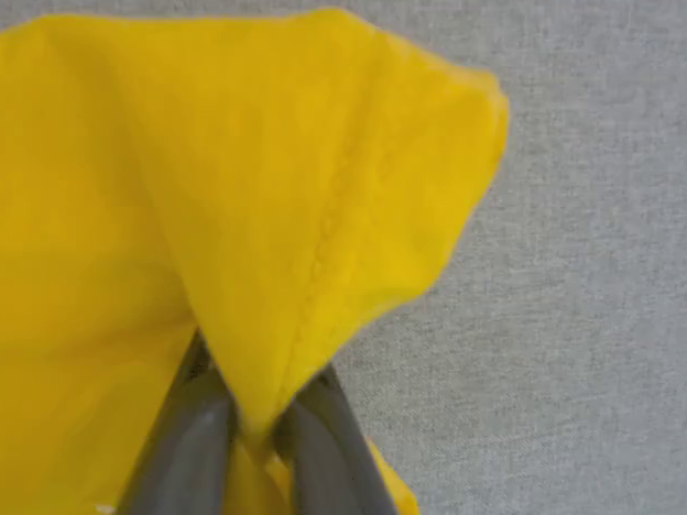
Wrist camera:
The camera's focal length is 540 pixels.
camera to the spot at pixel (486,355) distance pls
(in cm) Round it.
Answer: Depth: 19 centimetres.
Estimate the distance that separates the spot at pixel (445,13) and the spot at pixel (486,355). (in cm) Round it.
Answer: Around 11 centimetres, point to point.
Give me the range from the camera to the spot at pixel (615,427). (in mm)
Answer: Estimated at 220 millimetres.
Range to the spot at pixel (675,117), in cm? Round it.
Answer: The spot at pixel (675,117) sits about 20 centimetres away.
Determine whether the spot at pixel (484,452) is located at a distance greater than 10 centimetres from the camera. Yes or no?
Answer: Yes
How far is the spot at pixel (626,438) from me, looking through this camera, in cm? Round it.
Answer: Somewhere near 22 centimetres.
